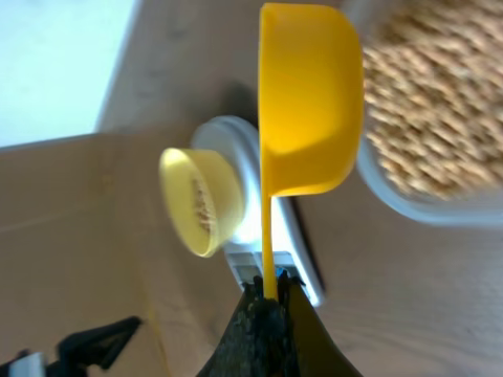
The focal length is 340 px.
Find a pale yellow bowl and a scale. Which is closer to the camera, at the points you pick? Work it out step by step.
Pale yellow bowl: at (178, 172), depth ≈ 39.1 cm
Scale: at (227, 135), depth ≈ 34.5 cm
Comparison: 34.5 < 39.1
Answer: scale
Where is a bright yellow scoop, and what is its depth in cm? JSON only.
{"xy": [311, 92], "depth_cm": 10.0}
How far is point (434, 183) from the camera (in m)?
0.158
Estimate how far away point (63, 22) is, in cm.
52.9
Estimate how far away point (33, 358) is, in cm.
30.2
